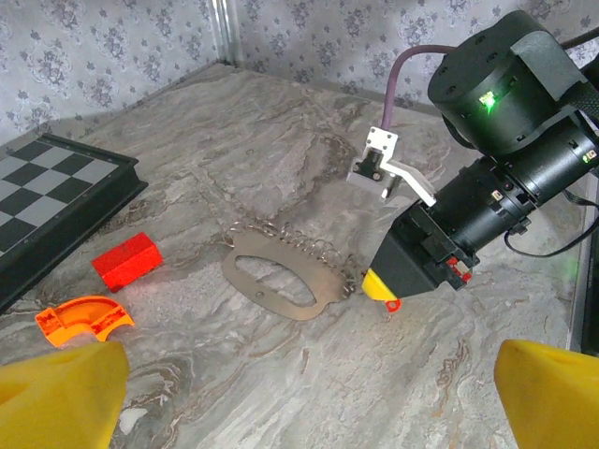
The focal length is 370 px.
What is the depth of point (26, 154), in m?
0.49
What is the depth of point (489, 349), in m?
0.33
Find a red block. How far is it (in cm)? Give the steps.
Location: (136, 256)
Opposite edges: (118, 246), (137, 278)
Apparent span = √((137 - 118)² + (278 - 246)²) = 37 px
Real span ≈ 3.9 cm
Distance from the camera = focal length × real span / apparent span = 370 × 3.9 / 37 = 39.0 cm
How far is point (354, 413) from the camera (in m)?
0.29
